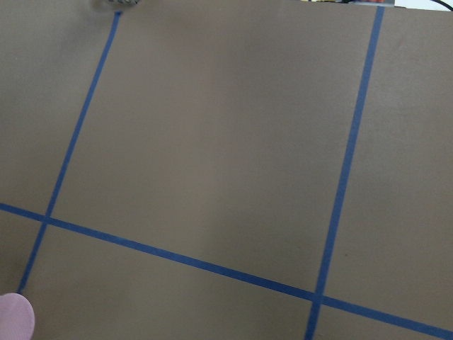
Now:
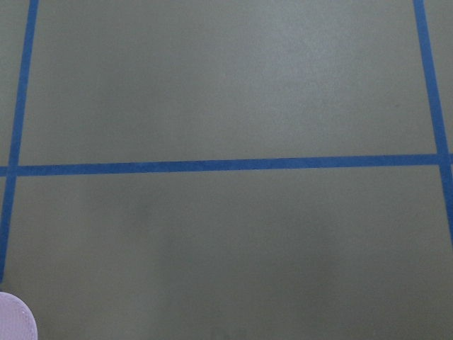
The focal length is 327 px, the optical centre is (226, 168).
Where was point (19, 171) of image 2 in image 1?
[49, 220]
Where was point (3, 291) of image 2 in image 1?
[21, 294]
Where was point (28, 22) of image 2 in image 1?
[79, 118]
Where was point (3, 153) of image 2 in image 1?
[43, 206]
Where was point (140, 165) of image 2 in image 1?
[119, 239]
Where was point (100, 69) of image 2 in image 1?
[113, 165]
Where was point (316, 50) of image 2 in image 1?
[255, 189]
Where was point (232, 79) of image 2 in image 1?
[192, 195]
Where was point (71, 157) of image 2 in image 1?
[81, 221]
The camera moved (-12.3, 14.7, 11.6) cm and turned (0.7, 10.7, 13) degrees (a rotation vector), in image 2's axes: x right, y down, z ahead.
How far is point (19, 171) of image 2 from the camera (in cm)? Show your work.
Same point in image 1: (49, 220)
Lens distortion: small
Corrected for the turn = (49, 220) rotated by (-0.7, -10.7, -13) degrees = (-20, 282)
Shift in y = 282 − 171 = 111 px
Pixels from centre = 282 − 168 = 114 px
Depth = (focal length × move down − pixels from centre × move ahead) / shift = (327 × 14.7 − 114 × 11.6) / 111 = (4806.9 − 1322.4) / 111 = 3484.5 / 111 = 31.4 cm
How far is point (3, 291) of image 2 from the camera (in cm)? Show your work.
Same point in image 1: (21, 294)
Lens distortion: small
Corrected for the turn = (21, 294) rotated by (-0.7, -10.7, -13) degrees = (-36, 374)
Shift in y = 374 − 291 = 83 px
Pixels from centre = 374 − 168 = 206 px
Depth = (focal length × move down − pixels from centre × move ahead) / shift = (327 × 14.7 − 206 × 11.6) / 83 = (4806.9 − 2389.6) / 83 = 2417.3 / 83 = 29.1 cm
